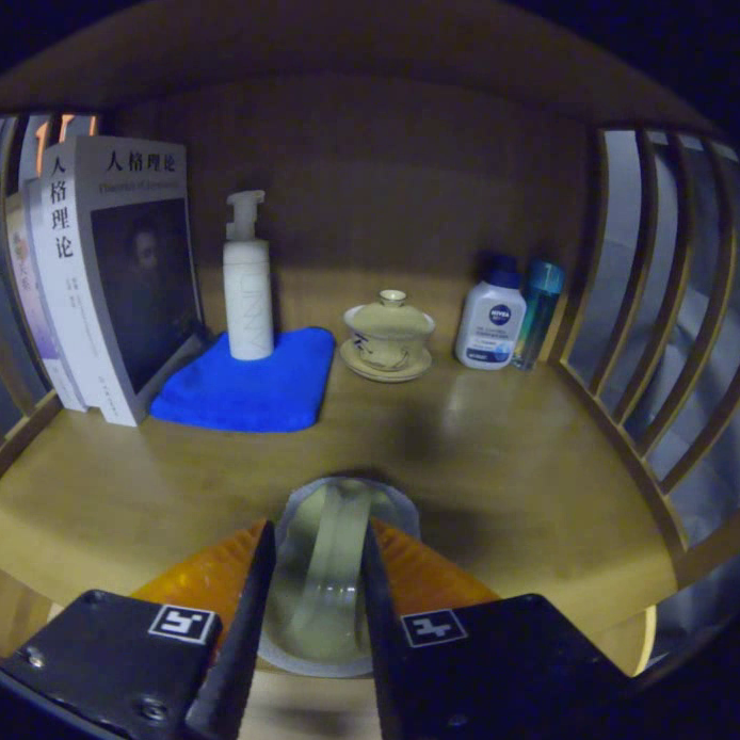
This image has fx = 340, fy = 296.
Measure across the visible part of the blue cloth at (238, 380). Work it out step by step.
Actual span ≈ 13.4 cm
Opposite edges: (169, 380), (326, 380)
Apparent span = 326 − 169 = 157 px
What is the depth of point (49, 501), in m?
0.172
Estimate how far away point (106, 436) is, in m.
0.240
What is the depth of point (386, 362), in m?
0.297
